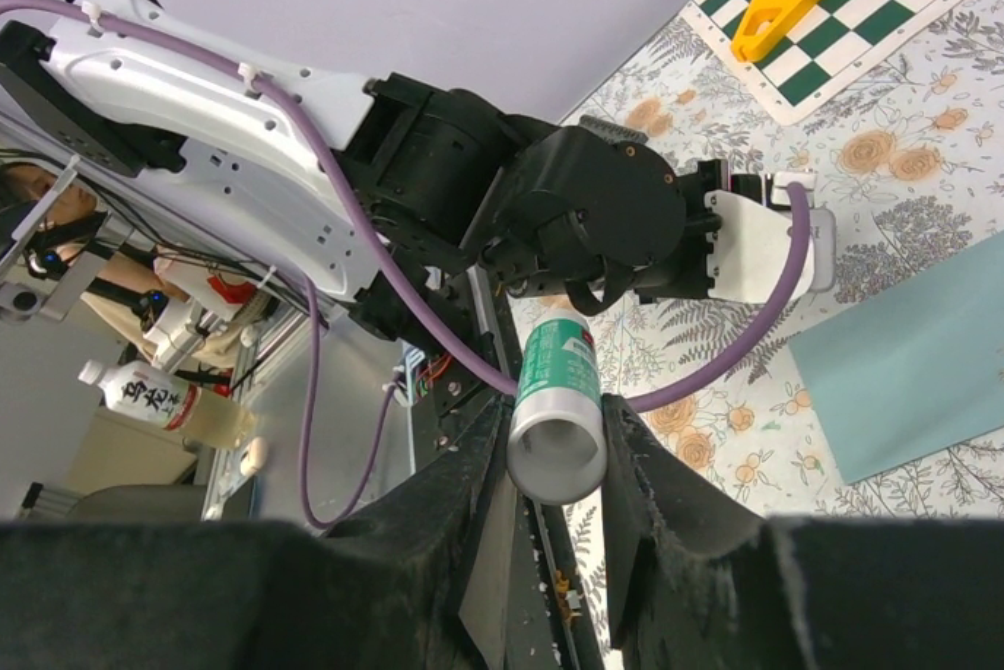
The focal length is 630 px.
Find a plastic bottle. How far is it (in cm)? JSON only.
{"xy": [149, 396], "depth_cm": 86.9}
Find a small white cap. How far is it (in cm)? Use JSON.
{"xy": [94, 370], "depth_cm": 85.0}
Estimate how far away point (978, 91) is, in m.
0.427
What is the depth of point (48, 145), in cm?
76.4
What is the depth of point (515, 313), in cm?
65.6
